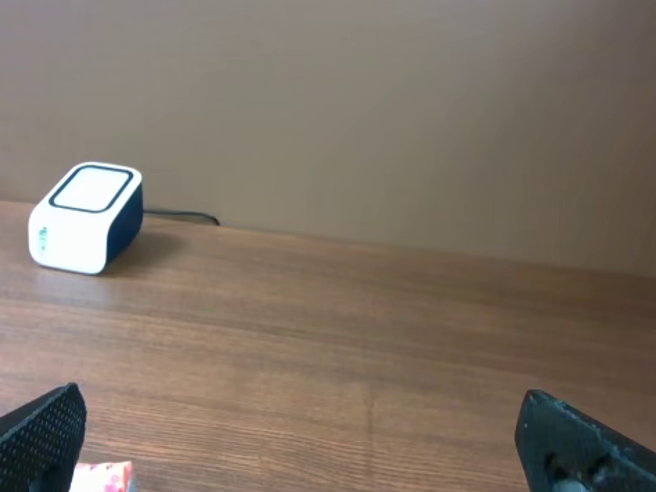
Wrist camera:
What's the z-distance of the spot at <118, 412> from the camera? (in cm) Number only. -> 31.4
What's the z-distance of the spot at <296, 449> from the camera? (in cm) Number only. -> 30.9
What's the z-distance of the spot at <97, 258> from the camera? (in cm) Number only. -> 46.2
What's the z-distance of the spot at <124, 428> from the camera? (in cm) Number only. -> 30.1
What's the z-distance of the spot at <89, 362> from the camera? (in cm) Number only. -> 35.4
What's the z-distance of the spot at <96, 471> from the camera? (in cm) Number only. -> 23.7
